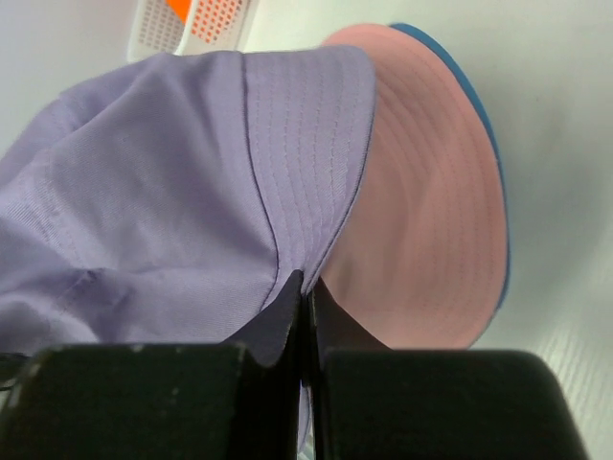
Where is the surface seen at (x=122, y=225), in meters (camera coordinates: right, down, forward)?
(-0.093, -0.003, 0.183)

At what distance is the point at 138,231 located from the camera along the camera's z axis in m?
0.184

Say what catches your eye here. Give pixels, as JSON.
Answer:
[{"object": "pink fabric hat", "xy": [421, 220]}]

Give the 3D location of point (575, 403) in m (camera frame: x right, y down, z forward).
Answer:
(0.183, 0.119, 0.257)

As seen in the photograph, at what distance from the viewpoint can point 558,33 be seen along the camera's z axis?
295 millimetres

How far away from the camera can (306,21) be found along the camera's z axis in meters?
0.520

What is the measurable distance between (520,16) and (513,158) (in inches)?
4.92

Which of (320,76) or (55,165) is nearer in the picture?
(320,76)

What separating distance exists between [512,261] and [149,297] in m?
0.265

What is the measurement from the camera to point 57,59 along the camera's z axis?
0.662 m

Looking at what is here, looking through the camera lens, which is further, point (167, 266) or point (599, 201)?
point (599, 201)

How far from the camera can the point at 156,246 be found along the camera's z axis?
0.185 metres

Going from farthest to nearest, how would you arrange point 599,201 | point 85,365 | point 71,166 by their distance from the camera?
point 599,201 > point 71,166 > point 85,365

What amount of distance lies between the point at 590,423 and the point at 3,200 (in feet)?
1.235

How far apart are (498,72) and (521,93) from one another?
31 millimetres

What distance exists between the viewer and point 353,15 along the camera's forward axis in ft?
1.496

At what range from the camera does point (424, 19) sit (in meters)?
0.384

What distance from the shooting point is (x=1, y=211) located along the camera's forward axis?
0.182 m
